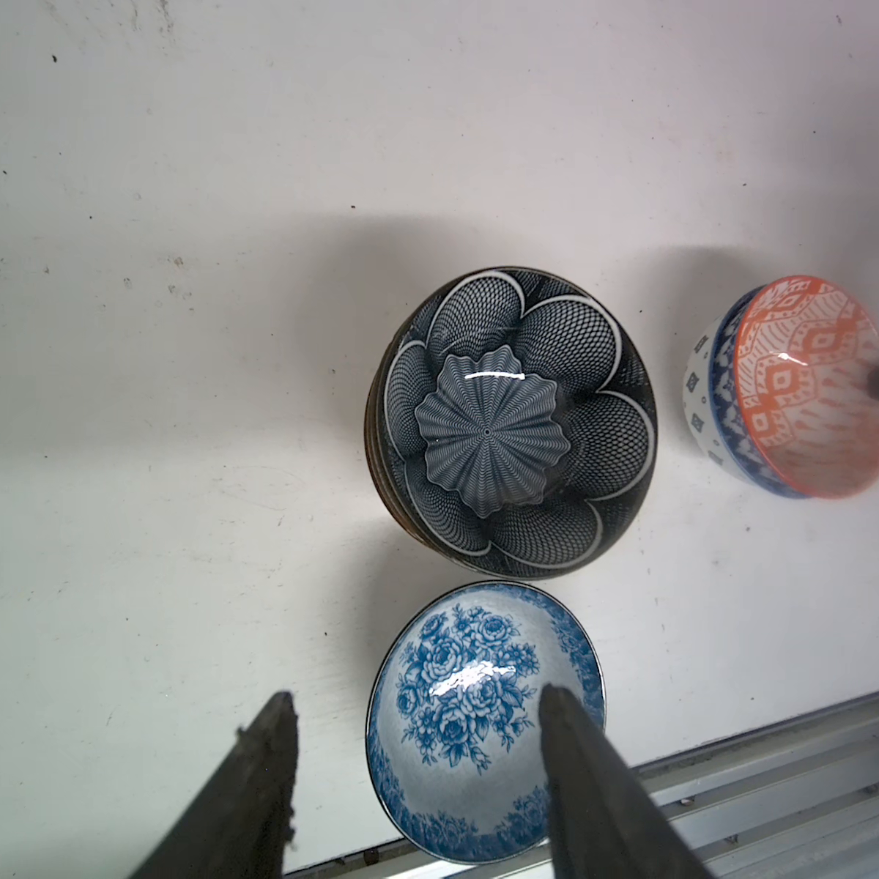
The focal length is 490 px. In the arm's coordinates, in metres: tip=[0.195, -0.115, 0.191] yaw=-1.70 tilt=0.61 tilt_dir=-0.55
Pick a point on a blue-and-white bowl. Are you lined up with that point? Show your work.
Blue-and-white bowl: at (706, 389)
Where the gripper would land, going straight down: (334, 559)
Error right in the image ~ 0.198 m
Error up in the image ~ 0.088 m
Image right, in the arm's axes = (cos(yaw), sin(yaw)) = (cos(-1.70), sin(-1.70)) = (-0.129, -0.992)
Image up, in the arm's axes = (-sin(yaw), cos(yaw)) = (0.992, -0.129)
Move = error right * image right + error up * image up = 0.198 * (-0.129, -0.992) + 0.088 * (0.992, -0.129) = (0.062, -0.208) m
Target = tip + move = (0.195, -0.115) + (0.062, -0.208) = (0.257, -0.323) m
Distance to move = sqrt(0.062**2 + (-0.208)**2) = 0.217 m
Lined up (within 0.02 m)? 0.217 >= 0.02, so no
